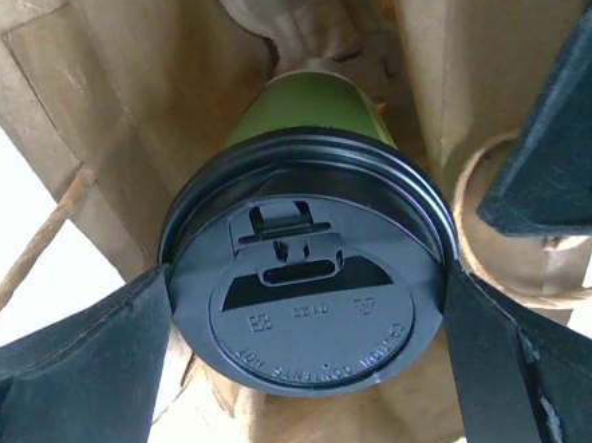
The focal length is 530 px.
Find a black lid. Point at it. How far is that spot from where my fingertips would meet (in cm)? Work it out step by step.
Where the fingertips would meet: at (309, 274), depth ≈ 14.9 cm
Black lid: at (308, 246), depth ≈ 13.0 cm
Forward = object depth - fingertip depth = 13.0 - 14.9 = -1.9 cm
Right of the fingertips ≈ 0.0 cm
Down from the fingertips ≈ -0.9 cm
Distance = sqrt(forward^2 + right^2 + down^2) = sqrt((-1.9)^2 + 0.0^2 + (-0.9)^2) = 2.1 cm
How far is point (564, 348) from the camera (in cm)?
8.5
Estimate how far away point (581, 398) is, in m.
0.069
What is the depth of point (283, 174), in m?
0.128
